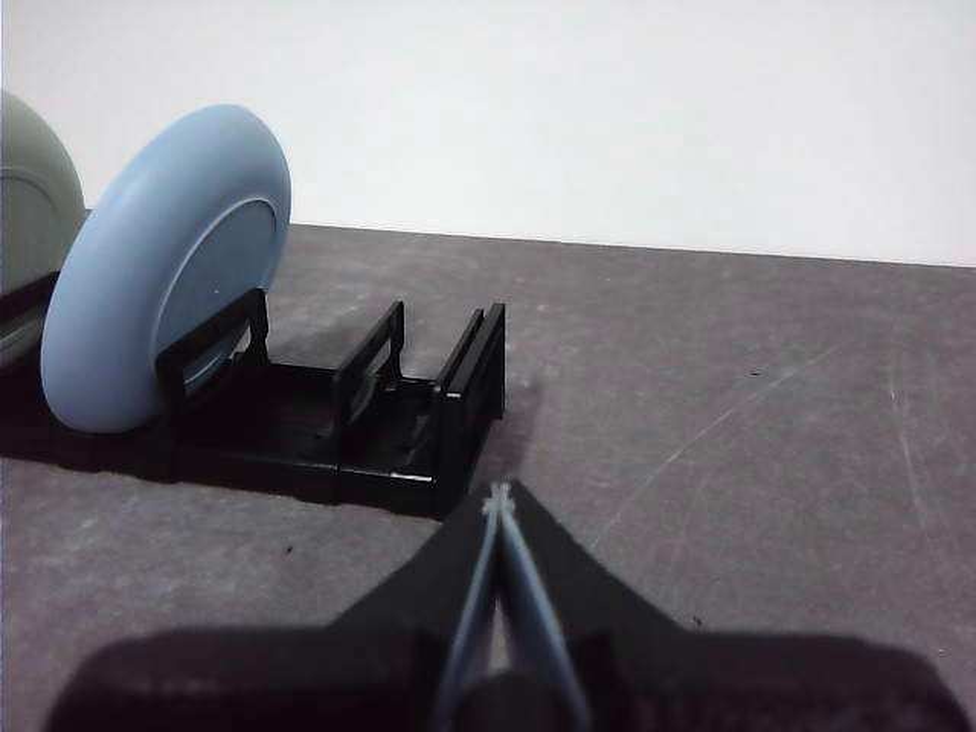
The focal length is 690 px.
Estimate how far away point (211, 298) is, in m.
0.395
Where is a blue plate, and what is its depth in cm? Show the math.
Location: (188, 229)
Endpoints: (47, 397), (275, 140)
Apparent size = √((275 − 47)² + (397 − 140)²) = 344 px
Real size ≈ 17.8 cm
Depth = focal length × real size / apparent size = 690 × 17.8 / 344 = 35.7 cm
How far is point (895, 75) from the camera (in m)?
0.677
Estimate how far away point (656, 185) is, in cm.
76.5
